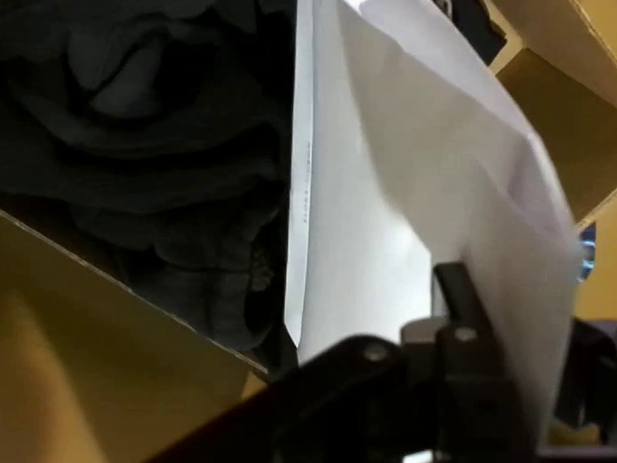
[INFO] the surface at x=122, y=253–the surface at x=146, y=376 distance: 0.094 meters.
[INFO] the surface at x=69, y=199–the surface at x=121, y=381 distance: 0.151 meters.
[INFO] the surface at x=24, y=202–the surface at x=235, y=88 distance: 0.156 meters.
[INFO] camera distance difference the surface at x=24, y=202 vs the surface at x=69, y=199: 0.063 meters.
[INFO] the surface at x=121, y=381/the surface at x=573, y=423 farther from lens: The surface at x=121, y=381.
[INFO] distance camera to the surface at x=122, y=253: 0.431 meters.
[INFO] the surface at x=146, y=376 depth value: 0.463 meters.
